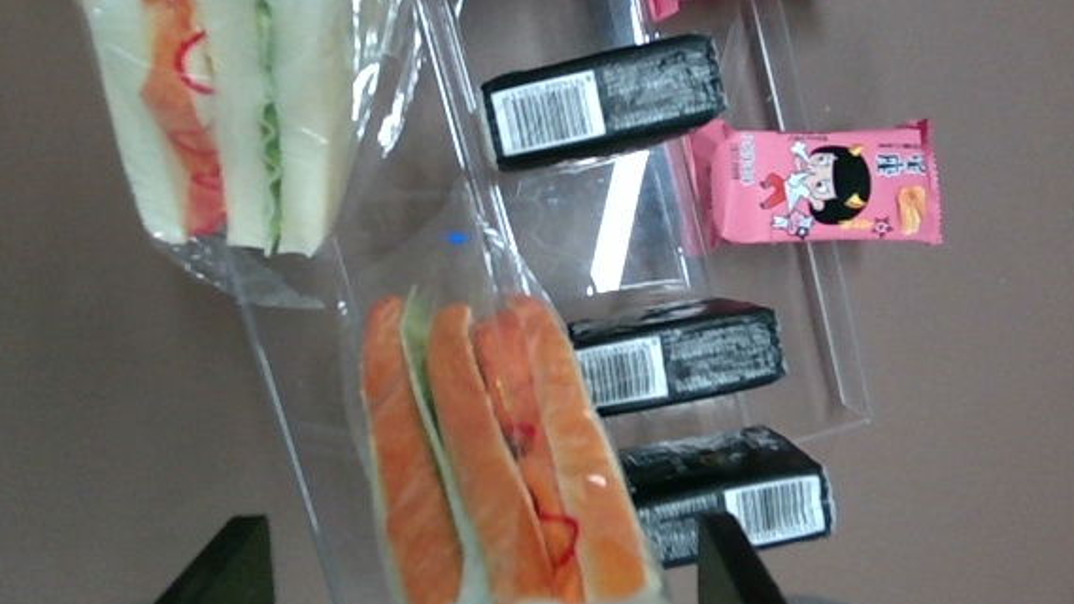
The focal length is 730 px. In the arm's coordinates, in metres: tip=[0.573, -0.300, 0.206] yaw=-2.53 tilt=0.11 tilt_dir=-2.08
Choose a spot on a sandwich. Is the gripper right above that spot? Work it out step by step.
Sandwich: pixel (525, 576)
Going straight down, the gripper lands at: (491, 520)
Error right in the picture: about 0.004 m
Error up in the picture: about 0.008 m, after correcting for the viewing angle (in raw pixels, the point is below the landing spot)
Picture right, in the arm's axes = (cos(yaw), sin(yaw)) = (cos(-2.53), sin(-2.53)) = (-0.819, -0.574)
Picture up, in the arm's axes = (-sin(yaw), cos(yaw)) = (0.574, -0.819)
Move = error right * picture right + error up * picture up = 0.004 * (-0.819, -0.574) + 0.008 * (0.574, -0.819) = (0.001, -0.009) m
Goal = tip + move = (0.573, -0.300) + (0.001, -0.009) = (0.574, -0.309) m
Length of the move = sqrt(0.001^2 + (-0.009)^2) = 0.009 m
Lined up (within 0.02 m)? 0.009 < 0.02, so yes
